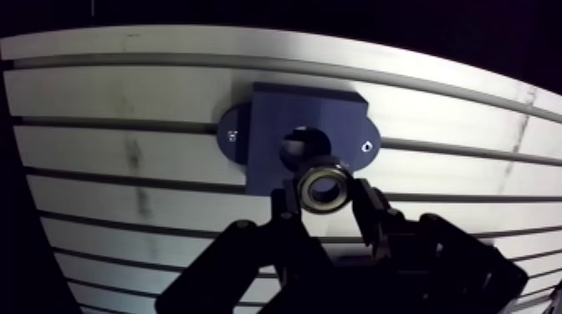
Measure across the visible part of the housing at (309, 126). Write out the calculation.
Actual span ≈ 10.2 cm
Edges: (220, 148), (365, 114)
Span in the image = √((365 - 220)² + (148 - 114)²) = 149 px
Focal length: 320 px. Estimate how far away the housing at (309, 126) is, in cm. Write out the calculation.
Distance = focal length · actual span / span in the image = 320 · 10.2 / 149 = 21.9 cm
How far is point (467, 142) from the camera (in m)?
0.240
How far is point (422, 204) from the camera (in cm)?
27.0
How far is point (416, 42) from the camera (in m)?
0.206
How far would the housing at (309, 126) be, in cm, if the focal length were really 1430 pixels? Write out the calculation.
Distance = focal length · actual span / span in the image = 1430 · 10.2 / 149 = 97.9 cm
